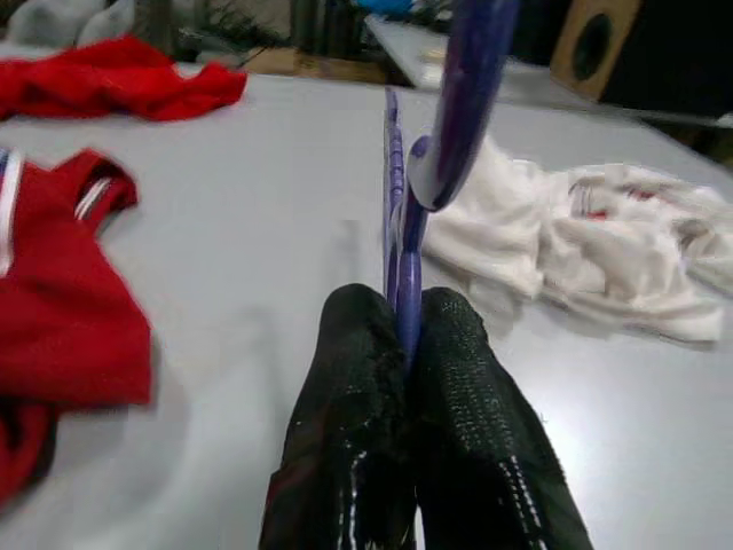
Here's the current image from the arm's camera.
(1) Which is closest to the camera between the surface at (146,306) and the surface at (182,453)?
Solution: The closer one is the surface at (182,453).
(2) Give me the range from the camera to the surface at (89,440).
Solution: It's about 7.6 inches away.
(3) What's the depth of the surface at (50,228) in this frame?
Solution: It's 10.2 inches away.
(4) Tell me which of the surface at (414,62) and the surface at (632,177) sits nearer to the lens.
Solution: Should be the surface at (632,177).
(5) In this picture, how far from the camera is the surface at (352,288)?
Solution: The surface at (352,288) sits about 3.4 inches away.
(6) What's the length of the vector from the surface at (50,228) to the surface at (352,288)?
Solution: Looks like 9.8 inches.
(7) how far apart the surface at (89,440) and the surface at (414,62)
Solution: Just about 34.5 inches.
